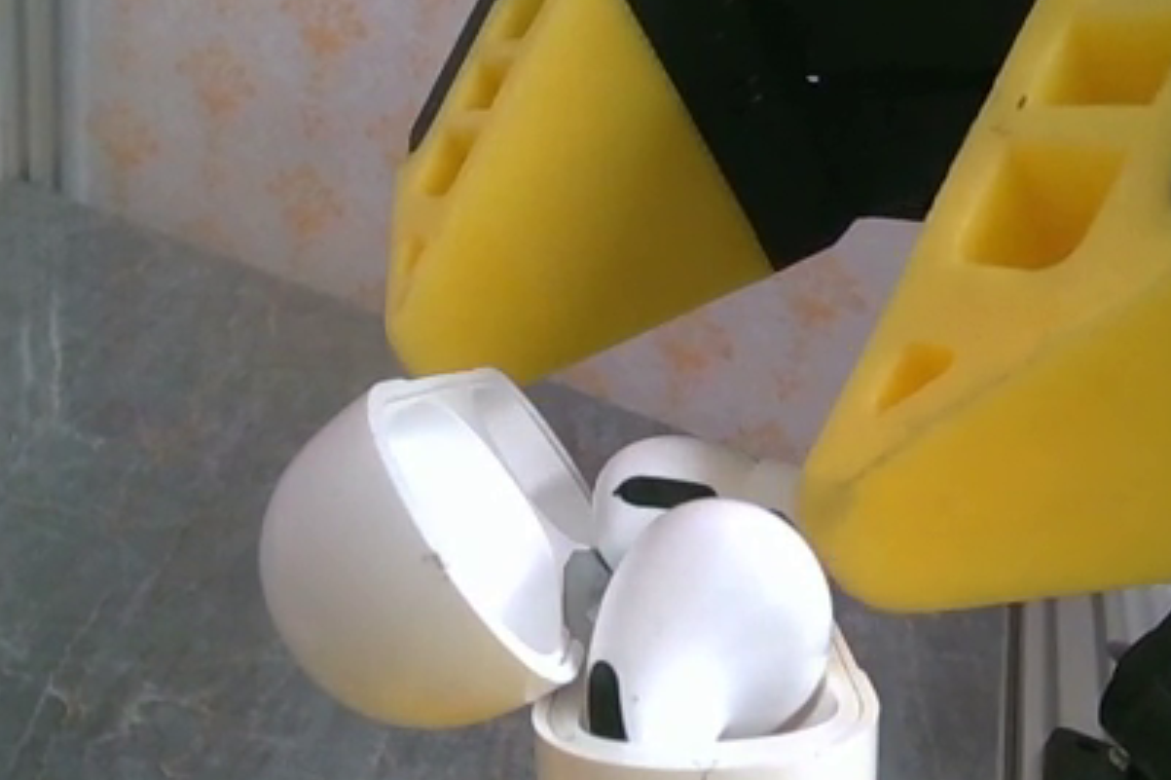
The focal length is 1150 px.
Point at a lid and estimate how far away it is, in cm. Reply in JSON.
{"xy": [424, 533], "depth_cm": 6.0}
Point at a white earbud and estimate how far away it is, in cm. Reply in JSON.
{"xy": [708, 647], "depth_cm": 6.8}
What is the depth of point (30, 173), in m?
0.80
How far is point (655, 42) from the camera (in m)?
0.16
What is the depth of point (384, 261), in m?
0.79
